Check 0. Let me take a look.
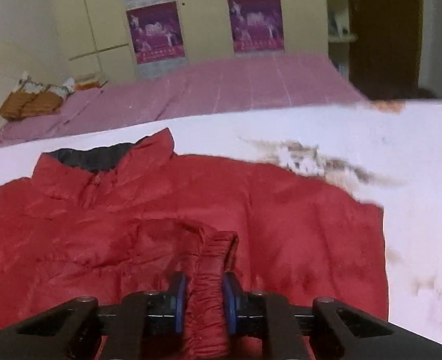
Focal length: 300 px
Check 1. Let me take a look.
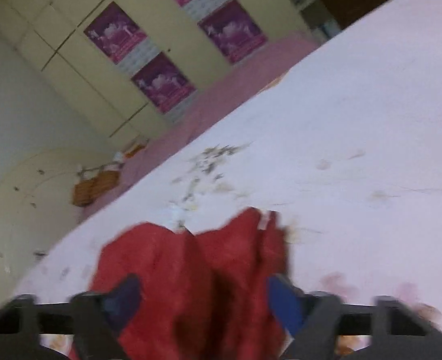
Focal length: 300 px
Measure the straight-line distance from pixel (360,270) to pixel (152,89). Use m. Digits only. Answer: 2.59
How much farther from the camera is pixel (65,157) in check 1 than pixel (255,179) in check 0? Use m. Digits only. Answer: 1.85
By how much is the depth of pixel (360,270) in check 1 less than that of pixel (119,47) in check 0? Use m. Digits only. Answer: 1.93
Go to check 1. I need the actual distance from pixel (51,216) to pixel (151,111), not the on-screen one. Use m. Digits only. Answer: 1.34
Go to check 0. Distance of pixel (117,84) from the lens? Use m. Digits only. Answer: 2.32
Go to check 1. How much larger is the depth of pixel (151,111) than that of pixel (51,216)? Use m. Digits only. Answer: 0.93
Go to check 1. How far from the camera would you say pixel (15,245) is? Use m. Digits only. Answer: 1.39
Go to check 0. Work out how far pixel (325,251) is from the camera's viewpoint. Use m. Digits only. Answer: 0.21
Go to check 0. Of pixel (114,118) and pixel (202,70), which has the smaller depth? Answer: pixel (114,118)
